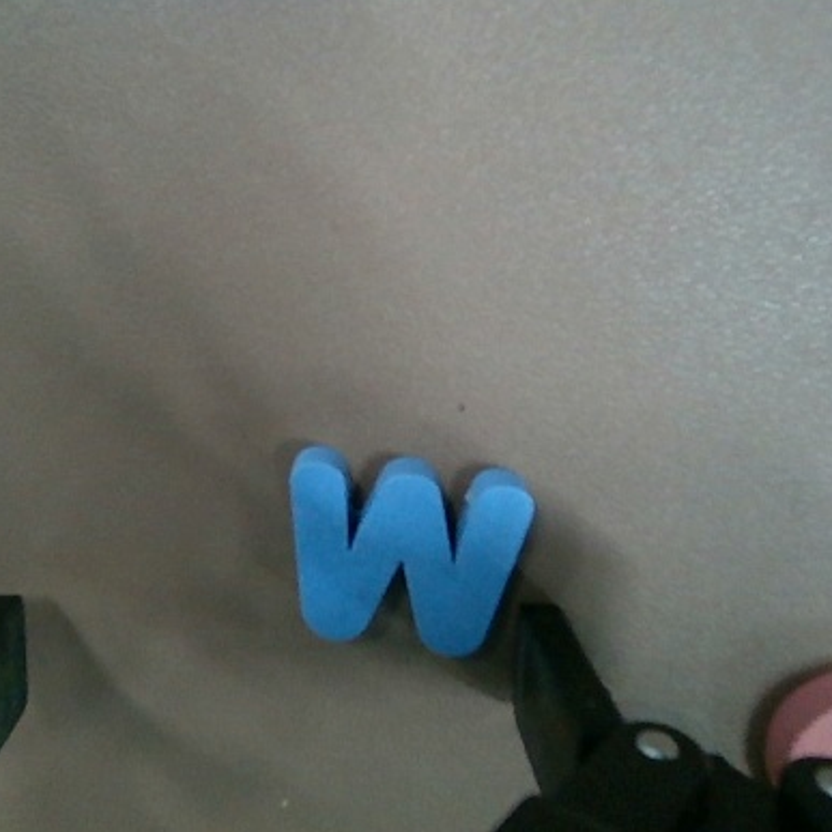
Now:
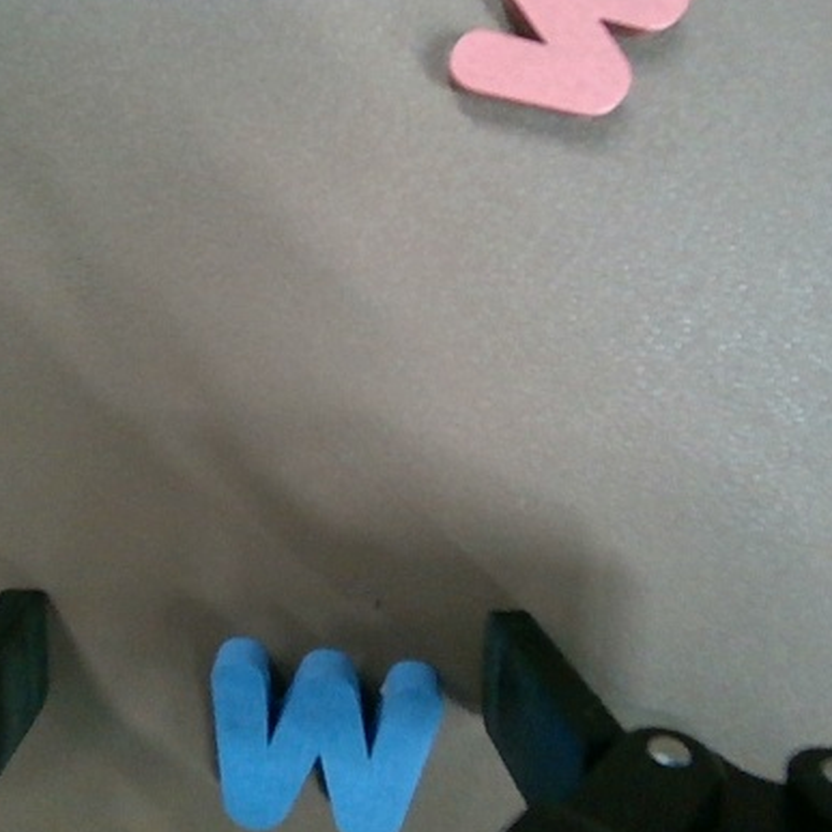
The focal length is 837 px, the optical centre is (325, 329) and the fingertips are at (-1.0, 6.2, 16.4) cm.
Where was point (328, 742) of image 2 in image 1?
[411, 547]
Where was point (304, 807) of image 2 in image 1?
[383, 623]
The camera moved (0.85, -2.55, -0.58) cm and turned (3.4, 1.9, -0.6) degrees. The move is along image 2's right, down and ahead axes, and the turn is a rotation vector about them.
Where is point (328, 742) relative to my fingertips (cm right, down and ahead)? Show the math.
Match in image 1: (411, 547)
Lens distortion: small
Without the rotation = (411, 547) rotated by (-3.4, -1.9, 0.6) degrees = (382, 601)
Parallax in y = 601 - 742 = -141 px
Pixels from centre = 601 - 329 = 272 px
Depth = (focal length * move down - pixels from centre * move ahead) / parallax = (837 * (-2.55) - 272 * (-0.58)) / (-141) = (-2134.35 - (-157.76)) / (-141) = -1976.59 / (-141) = 14.0 cm
Right of the camera = (x - centre x) * depth / focal length = (328 - 325) * 14.0 / 837 = 0.1 cm
Down from the camera = (y - centre y) * depth / focal length = (742 - 329) * 14.0 / 837 = 6.9 cm
From the fingertips = (right, down, depth) - fingertips = (0.1, 6.9, 14.0) - (-1.0, 6.2, 16.4) = (1.1, 0.7, -2.4) cm
Is that point where the fingertips would close? yes
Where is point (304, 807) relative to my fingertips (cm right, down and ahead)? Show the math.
Match in image 1: (383, 623)
Lens distortion: small
Without the rotation = (383, 623) rotated by (-3.4, -1.9, 0.6) degrees = (353, 680)
Parallax in y = 680 - 807 = -127 px
Pixels from centre = 680 - 329 = 351 px
Depth = (focal length * move down - pixels from centre * move ahead) / parallax = (837 * (-2.55) - 351 * (-0.58)) / (-127) = (-2134.35 - (-203.58)) / (-127) = -1930.77 / (-127) = 15.2 cm
Right of the camera = (x - centre x) * depth / focal length = (304 - 325) * 15.2 / 837 = -0.4 cm
Down from the camera = (y - centre y) * depth / focal length = (807 - 329) * 15.2 / 837 = 8.7 cm
From the fingertips = (right, down, depth) - fingertips = (-0.4, 8.7, 15.2) - (-1.0, 6.2, 16.4) = (0.6, 2.5, -1.2) cm
Is that point where the fingertips would close? no
